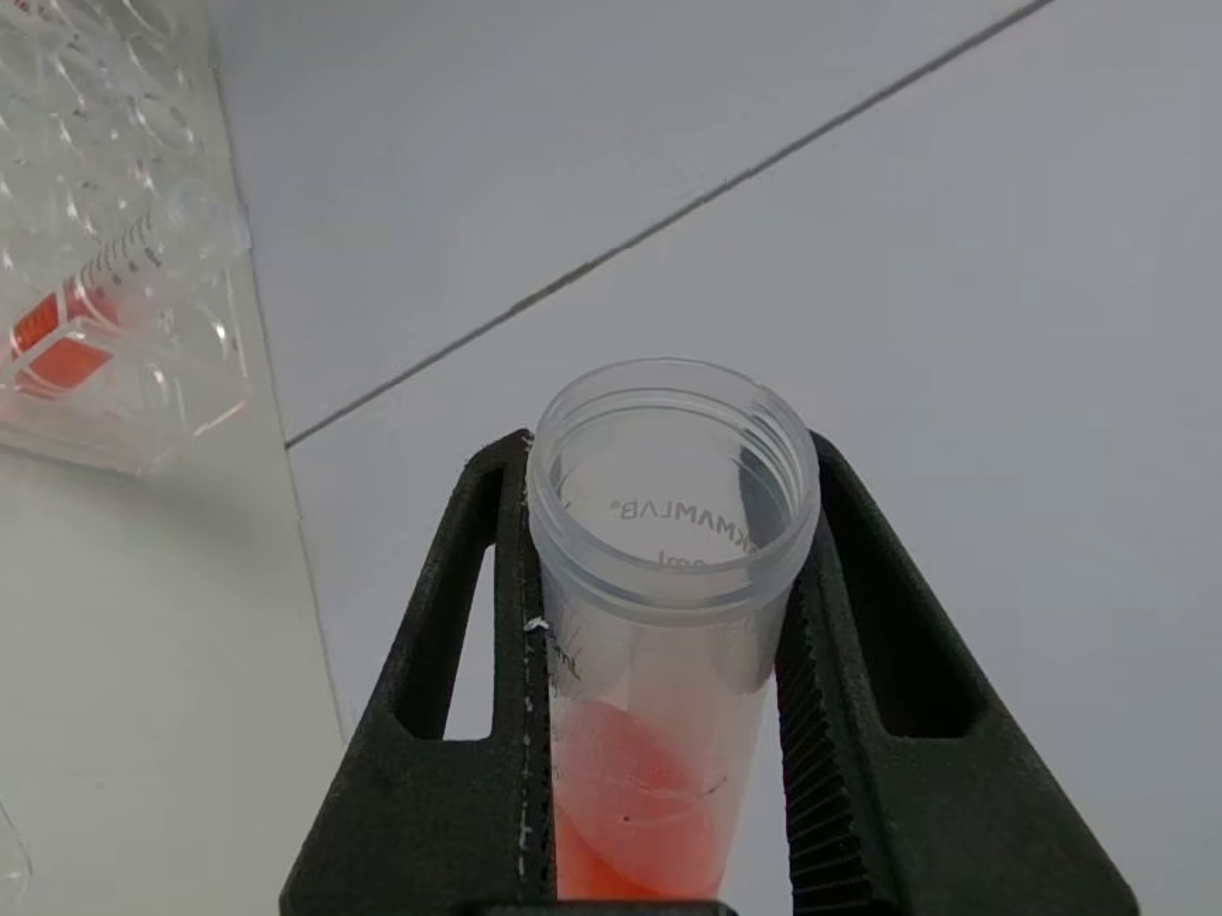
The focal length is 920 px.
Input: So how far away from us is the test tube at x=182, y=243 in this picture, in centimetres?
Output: 30.9 centimetres
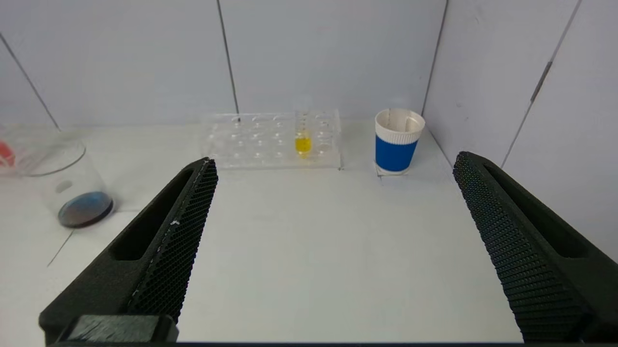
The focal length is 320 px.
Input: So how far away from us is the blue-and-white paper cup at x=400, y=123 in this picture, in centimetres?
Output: 52.0 centimetres
